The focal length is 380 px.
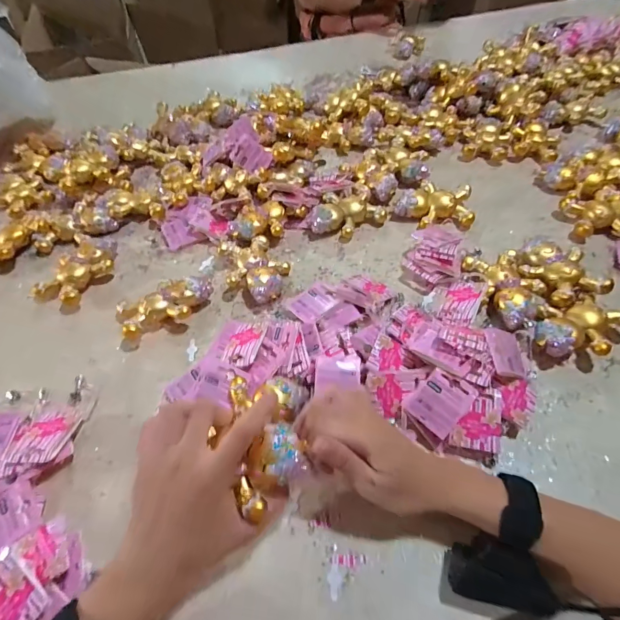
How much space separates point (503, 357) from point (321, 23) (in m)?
1.238

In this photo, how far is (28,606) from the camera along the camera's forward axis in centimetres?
27.8

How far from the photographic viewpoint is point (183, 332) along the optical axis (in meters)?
0.454

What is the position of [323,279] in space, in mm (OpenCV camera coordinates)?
(18, -40, 501)

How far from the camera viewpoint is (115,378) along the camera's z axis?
42.0cm

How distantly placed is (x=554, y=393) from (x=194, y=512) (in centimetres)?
36.9

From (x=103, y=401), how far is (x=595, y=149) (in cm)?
79.8

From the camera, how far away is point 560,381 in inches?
15.93

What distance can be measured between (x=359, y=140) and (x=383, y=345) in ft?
1.413

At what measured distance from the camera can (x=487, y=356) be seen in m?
0.365

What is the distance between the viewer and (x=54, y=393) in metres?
0.410

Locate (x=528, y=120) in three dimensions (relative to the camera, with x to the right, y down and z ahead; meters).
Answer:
(0.382, -0.331, 0.658)

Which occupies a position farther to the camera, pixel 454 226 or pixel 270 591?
pixel 454 226

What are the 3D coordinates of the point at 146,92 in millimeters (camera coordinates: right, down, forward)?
(-392, -521, 902)

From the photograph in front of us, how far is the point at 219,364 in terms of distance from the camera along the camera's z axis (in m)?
0.402

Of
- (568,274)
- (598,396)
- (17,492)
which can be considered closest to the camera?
(17,492)

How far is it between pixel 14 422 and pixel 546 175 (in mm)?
773

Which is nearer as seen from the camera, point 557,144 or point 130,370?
point 130,370

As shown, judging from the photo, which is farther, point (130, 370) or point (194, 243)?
point (194, 243)

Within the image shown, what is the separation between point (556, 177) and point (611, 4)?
927mm

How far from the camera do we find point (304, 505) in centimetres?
34.1

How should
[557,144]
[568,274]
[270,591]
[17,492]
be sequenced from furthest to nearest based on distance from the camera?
[557,144], [568,274], [17,492], [270,591]

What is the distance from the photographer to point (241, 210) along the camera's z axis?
0.550 m
